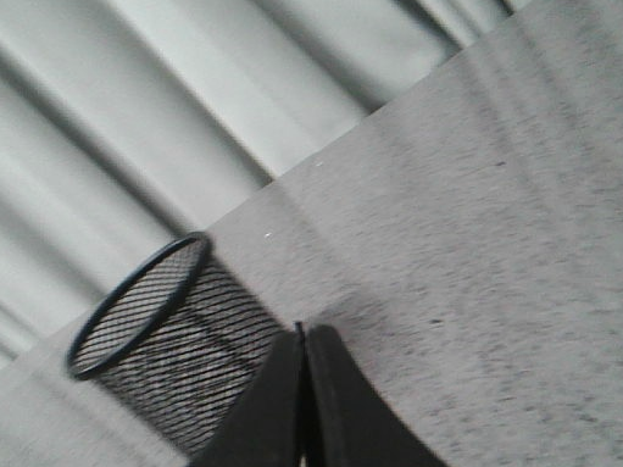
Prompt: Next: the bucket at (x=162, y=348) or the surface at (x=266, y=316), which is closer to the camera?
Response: bucket at (x=162, y=348)

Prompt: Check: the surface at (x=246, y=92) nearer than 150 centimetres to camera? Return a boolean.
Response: True

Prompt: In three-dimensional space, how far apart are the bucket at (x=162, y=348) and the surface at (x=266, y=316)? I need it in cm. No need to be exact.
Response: 6

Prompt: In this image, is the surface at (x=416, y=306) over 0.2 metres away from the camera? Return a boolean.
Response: True

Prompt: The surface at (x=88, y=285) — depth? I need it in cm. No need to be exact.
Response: 80

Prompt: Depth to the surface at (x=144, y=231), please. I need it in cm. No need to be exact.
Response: 73

